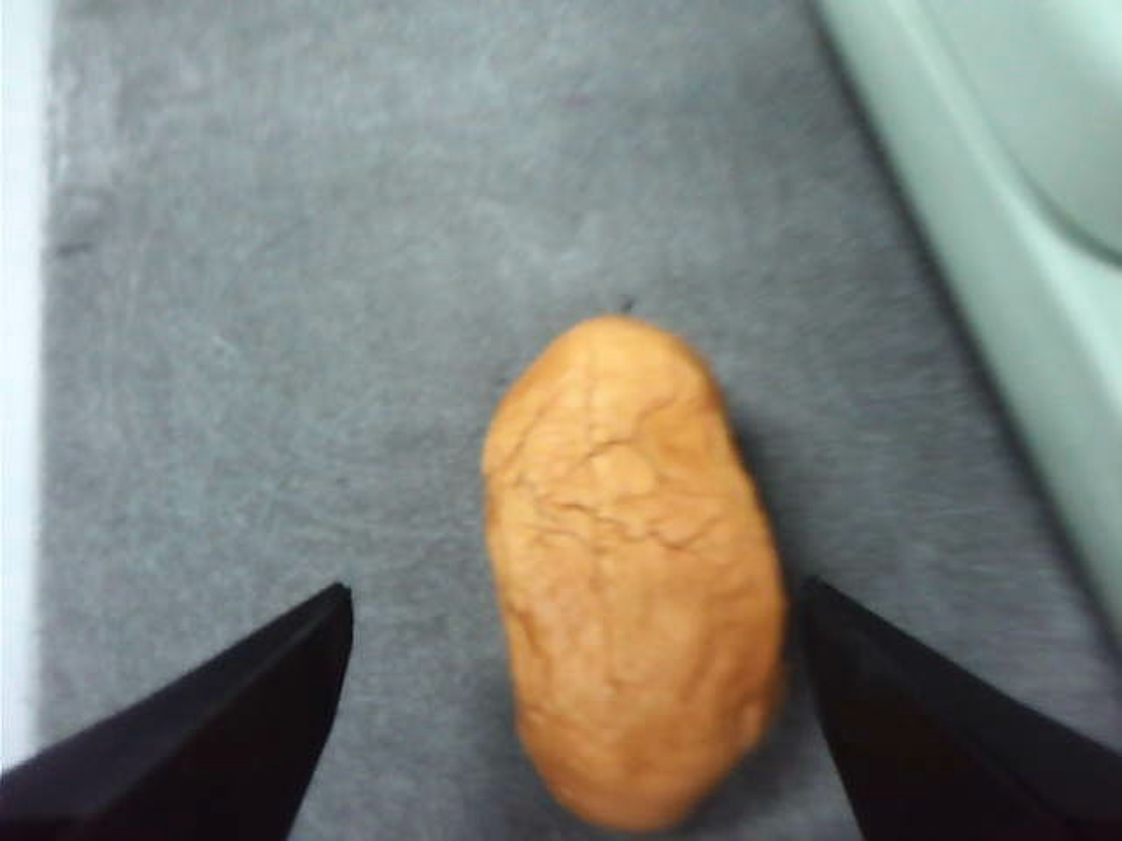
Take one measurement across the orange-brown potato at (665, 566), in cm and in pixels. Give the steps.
Physical size ≈ 4.7 cm
Edge pixels: (499, 595), (776, 548)
Apparent size = √((776 - 499)² + (595 - 548)²) = 281 px
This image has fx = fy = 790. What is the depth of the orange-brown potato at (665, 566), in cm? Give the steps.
Distance from the camera = focal length × physical size / apparent size = 790 × 4.7 / 281 = 13.2 cm
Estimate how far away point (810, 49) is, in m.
0.23
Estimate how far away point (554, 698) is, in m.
0.12
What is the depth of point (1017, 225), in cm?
14.6
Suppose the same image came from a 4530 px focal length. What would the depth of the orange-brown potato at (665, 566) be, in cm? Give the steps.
Distance from the camera = focal length × physical size / apparent size = 4530 × 4.7 / 281 = 75.8 cm
